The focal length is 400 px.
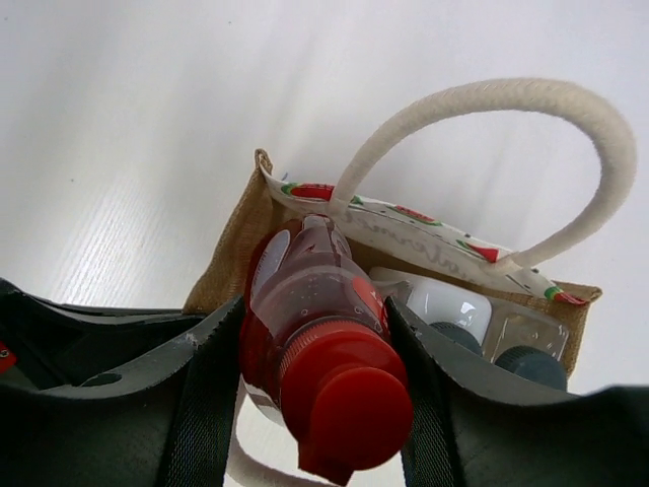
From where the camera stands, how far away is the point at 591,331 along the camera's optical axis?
386mm

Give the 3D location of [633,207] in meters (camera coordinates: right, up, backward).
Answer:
(0.306, 0.039, -0.388)

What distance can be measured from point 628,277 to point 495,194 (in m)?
0.16

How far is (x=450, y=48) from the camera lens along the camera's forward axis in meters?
0.38

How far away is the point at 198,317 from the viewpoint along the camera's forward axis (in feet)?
0.73

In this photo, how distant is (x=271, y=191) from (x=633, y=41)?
16.08 inches

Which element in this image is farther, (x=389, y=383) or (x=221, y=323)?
(x=221, y=323)

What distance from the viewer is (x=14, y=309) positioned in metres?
0.13

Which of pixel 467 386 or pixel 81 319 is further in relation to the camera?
pixel 81 319

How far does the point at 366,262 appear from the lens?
34.4cm

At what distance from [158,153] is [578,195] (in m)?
0.40

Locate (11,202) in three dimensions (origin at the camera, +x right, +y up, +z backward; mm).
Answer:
(-280, 40, -351)

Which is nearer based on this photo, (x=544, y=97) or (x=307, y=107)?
(x=544, y=97)

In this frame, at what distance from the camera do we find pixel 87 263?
35.5 centimetres

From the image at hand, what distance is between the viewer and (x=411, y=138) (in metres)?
0.37

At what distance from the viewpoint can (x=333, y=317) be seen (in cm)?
10.4

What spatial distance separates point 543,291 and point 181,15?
376mm

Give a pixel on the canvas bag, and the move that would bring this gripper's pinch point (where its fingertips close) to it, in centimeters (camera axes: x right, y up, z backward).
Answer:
(228, 259), offset (-5.3, 1.3, -8.6)
